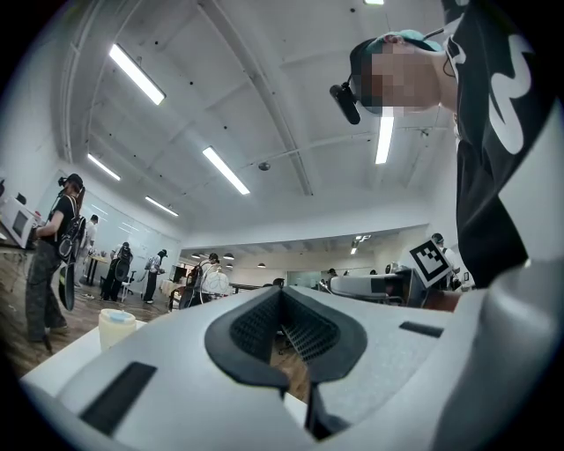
the point at [394, 209] depth from viewpoint:
2.4 metres
measured depth of the point at [244, 273]:
5.7 metres
depth to the point at [277, 206]:
3.7 metres
the point at [184, 210] vs the point at [196, 194] nearer:
the point at [196, 194]
the point at [363, 112] z distance from camera:
1.6 metres
sensor-to-point at [196, 131] distance:
2.1 metres
